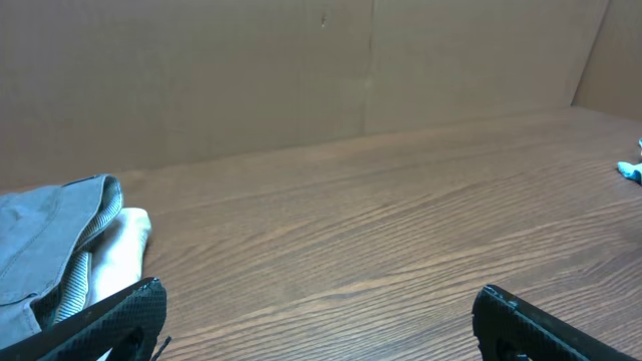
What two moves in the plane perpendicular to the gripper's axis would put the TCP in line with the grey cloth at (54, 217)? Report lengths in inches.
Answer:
left: 9.3 in, down: 3.2 in
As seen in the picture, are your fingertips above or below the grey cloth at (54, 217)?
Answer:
below
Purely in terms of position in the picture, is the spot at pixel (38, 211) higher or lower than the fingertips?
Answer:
higher
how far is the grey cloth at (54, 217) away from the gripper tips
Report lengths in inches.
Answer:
11.9 in
